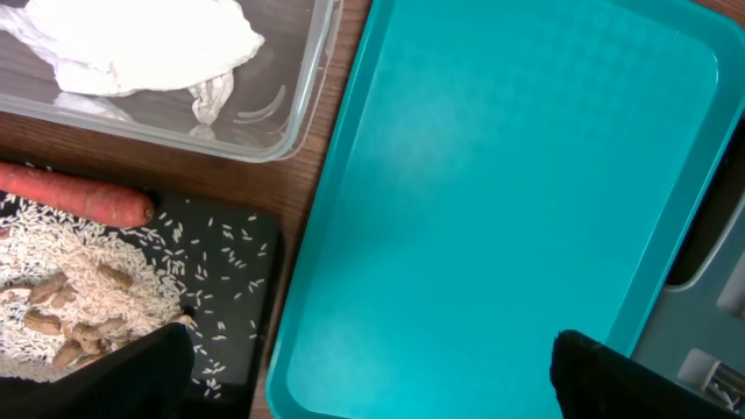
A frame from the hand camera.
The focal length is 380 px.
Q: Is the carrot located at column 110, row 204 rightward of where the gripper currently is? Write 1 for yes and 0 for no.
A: 0
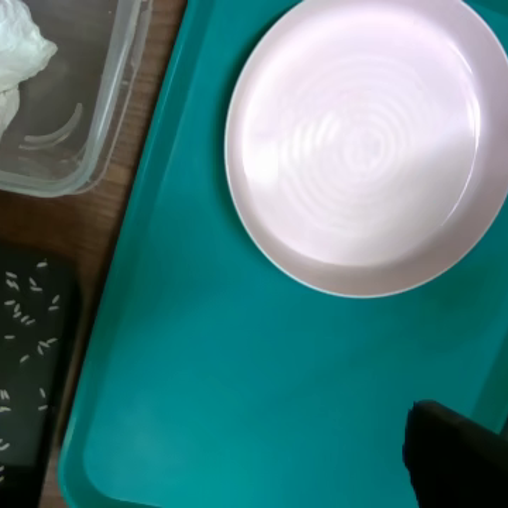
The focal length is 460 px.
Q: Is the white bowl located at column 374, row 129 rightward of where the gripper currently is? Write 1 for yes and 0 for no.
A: 1
